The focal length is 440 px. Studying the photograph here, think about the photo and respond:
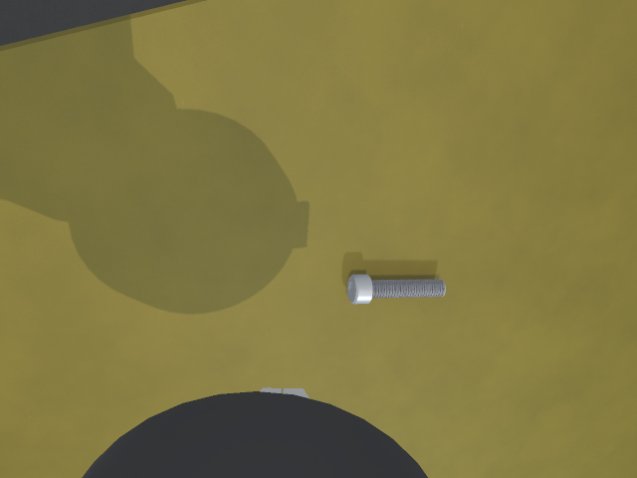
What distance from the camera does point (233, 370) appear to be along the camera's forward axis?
0.966 feet

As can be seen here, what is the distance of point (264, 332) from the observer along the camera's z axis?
0.29m

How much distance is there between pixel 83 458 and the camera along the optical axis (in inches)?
11.58

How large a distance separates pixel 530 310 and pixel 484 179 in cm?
12.6

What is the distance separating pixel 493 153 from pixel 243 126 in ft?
0.51

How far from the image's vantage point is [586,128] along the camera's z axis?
0.28 metres

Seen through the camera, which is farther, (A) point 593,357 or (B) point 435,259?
(A) point 593,357

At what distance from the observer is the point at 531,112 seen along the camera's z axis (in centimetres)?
26.8

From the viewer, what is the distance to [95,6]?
3.129 ft

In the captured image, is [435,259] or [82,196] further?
[435,259]

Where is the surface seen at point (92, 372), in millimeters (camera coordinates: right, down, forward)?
(-138, 82, 268)

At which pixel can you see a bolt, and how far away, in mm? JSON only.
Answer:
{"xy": [391, 288], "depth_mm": 281}

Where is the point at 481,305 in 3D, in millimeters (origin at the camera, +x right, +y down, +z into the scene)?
(120, 49, 326)

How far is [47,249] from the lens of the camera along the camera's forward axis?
9.07 inches

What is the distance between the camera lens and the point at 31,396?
0.27 metres

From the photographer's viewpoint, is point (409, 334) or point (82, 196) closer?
point (82, 196)

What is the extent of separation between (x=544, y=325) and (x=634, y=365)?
0.437 ft

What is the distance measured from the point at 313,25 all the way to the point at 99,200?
0.14 metres
